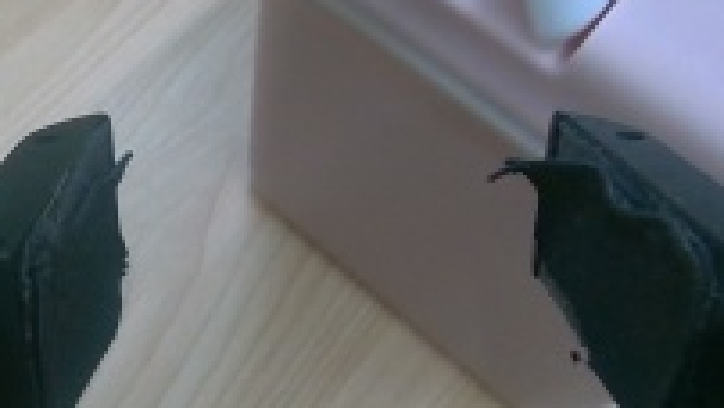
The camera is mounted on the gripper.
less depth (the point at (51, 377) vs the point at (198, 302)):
The point at (51, 377)
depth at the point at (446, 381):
27.0 centimeters
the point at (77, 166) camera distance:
9.1 centimeters
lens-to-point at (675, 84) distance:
15.4 centimeters
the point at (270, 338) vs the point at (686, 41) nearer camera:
The point at (686, 41)
